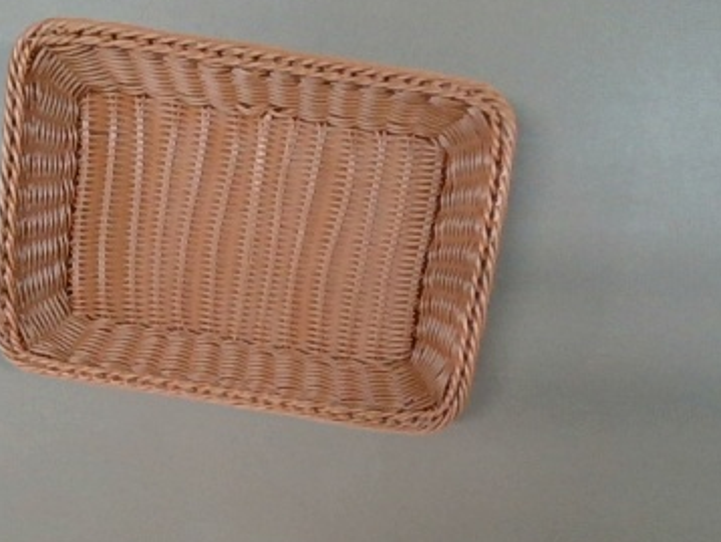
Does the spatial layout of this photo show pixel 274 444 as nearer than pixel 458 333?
No

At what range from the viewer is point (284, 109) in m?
0.582

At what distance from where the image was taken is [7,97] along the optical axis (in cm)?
52.0

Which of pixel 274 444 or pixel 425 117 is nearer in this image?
pixel 425 117

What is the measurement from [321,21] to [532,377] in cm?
31.5

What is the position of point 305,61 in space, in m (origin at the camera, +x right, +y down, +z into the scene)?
(-0.038, -0.138, 0.533)

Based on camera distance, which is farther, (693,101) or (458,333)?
(693,101)

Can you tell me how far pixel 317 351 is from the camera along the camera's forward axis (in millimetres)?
610

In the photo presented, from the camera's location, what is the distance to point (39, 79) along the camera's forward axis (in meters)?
0.536

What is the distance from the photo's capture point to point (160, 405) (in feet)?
2.001

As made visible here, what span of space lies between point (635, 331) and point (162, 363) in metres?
0.365

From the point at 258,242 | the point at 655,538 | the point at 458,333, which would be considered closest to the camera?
the point at 458,333

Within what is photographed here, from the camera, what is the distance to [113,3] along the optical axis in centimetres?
57.8

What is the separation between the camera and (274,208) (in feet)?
1.957

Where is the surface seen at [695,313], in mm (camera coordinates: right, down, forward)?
(258, 34, 626)

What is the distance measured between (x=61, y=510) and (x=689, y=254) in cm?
54.0

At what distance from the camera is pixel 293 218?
598mm

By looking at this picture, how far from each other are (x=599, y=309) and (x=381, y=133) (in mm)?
215

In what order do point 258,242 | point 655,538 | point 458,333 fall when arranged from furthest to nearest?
point 655,538 > point 258,242 > point 458,333

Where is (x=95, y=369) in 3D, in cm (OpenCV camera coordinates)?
(-19.1, 7.1, 54.5)

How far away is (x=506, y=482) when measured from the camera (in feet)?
2.073

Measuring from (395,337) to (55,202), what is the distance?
0.277m

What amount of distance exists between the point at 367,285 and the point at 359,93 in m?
0.142
